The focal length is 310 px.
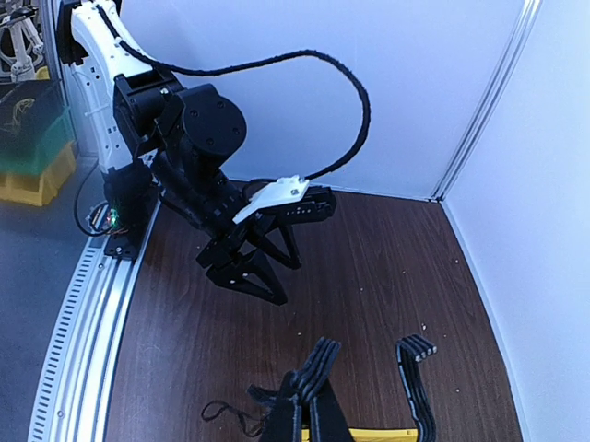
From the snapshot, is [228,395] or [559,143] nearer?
[228,395]

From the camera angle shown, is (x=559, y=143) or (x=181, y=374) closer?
(x=181, y=374)

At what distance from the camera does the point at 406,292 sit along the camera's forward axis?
58.1 cm

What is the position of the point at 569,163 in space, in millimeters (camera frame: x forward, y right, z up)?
(421, 497, 103)

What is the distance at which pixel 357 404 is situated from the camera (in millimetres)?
417

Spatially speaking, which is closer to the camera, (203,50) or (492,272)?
(203,50)

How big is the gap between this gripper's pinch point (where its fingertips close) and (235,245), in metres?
0.210

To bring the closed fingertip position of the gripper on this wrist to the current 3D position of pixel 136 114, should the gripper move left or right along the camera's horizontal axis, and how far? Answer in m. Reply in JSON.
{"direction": "left", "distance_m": 0.157}

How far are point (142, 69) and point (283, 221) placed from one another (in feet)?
0.745

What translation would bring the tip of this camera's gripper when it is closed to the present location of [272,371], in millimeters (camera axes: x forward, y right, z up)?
(345, -43, -178)

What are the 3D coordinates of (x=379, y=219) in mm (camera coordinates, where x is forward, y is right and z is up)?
(713, 186, -1)

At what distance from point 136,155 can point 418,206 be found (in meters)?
0.681

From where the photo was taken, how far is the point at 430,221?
746 millimetres

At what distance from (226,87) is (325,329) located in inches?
20.44

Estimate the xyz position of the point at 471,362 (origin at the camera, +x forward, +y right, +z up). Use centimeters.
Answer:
(48.9, 32.6, -27.2)

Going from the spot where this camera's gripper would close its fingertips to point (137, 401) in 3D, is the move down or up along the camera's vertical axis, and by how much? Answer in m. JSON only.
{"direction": "down", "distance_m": 0.210}

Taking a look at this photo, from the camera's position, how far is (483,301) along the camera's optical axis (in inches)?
23.48

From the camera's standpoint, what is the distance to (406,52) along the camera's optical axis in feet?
1.857

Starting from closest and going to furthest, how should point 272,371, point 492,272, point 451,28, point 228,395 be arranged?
1. point 228,395
2. point 272,371
3. point 451,28
4. point 492,272

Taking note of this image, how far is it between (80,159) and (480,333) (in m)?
1.017

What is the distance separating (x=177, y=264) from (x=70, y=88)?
1.587ft

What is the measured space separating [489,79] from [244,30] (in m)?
0.566

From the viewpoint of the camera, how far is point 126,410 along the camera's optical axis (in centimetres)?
34.4

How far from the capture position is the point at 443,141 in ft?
2.406

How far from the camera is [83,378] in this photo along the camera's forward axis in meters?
0.354

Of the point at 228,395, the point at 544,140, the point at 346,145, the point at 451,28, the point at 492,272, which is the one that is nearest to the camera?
the point at 228,395

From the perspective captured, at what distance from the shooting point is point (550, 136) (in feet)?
1.519
